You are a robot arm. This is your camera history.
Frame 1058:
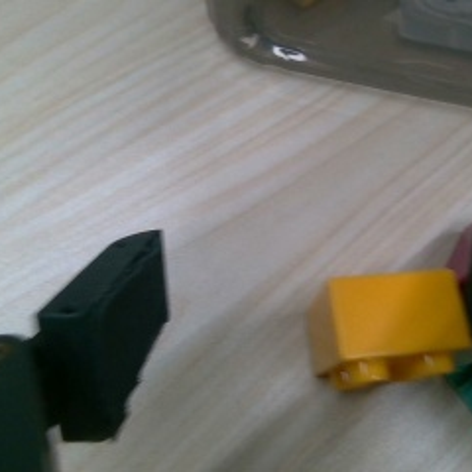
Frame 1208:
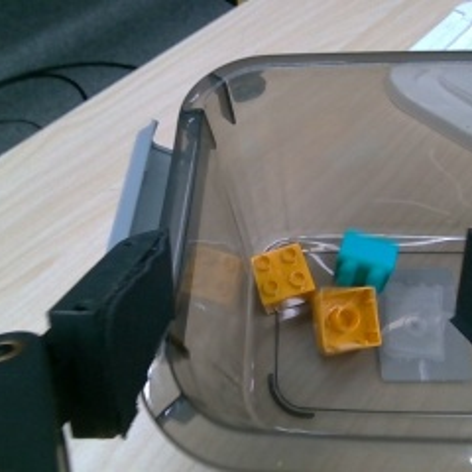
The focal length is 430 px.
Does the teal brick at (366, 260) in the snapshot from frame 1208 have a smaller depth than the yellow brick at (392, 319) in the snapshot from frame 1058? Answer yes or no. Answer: no
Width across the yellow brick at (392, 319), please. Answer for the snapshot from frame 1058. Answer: 2.6 centimetres
